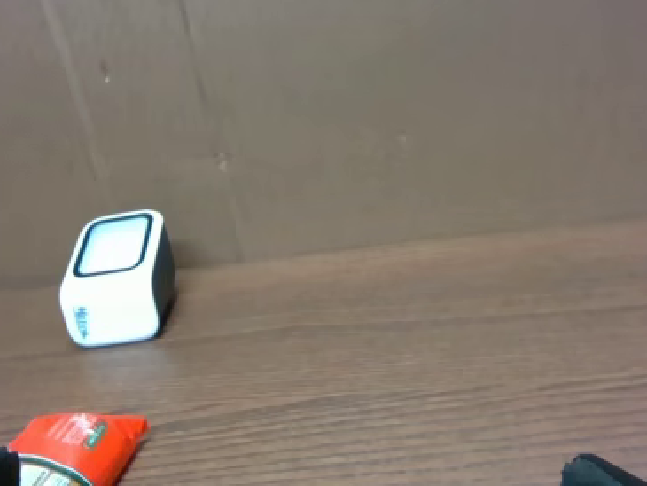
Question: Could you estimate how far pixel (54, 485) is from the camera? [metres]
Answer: 0.316 m

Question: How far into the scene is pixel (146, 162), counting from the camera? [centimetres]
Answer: 62.8 cm

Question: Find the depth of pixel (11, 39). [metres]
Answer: 0.590 m

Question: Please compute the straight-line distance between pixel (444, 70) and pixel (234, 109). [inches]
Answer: 8.3 in

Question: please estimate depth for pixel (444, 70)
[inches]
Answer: 22.2 in

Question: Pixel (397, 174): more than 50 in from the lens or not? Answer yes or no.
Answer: no

